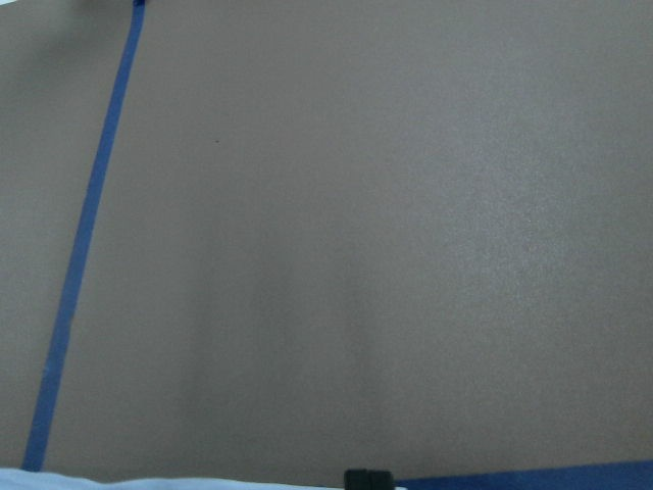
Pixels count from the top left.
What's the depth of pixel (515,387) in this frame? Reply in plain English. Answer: The range from the camera to pixel (515,387) is 177 mm.
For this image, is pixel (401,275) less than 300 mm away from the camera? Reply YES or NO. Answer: YES
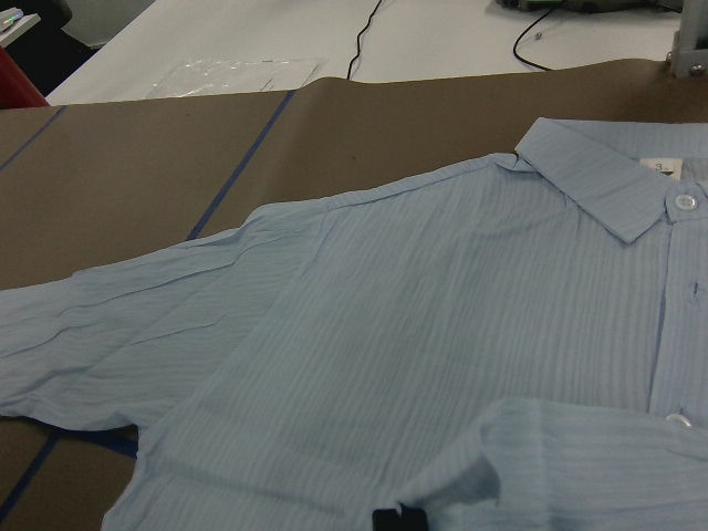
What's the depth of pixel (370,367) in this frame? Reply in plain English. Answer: The range from the camera to pixel (370,367) is 316 mm.
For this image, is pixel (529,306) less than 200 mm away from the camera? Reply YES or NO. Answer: NO
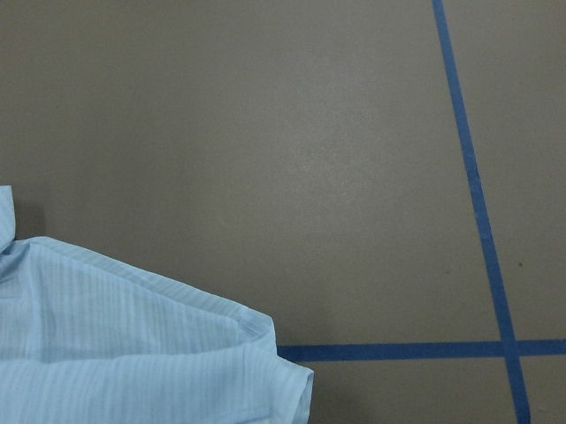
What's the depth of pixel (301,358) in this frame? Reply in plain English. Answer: The range from the camera to pixel (301,358) is 261 mm.
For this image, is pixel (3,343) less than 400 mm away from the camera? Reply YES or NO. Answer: YES
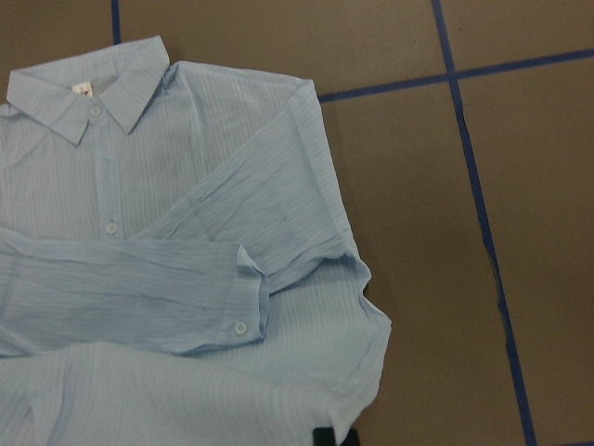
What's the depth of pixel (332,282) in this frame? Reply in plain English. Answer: The range from the camera to pixel (332,282) is 454 mm.
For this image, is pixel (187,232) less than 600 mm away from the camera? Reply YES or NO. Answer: YES
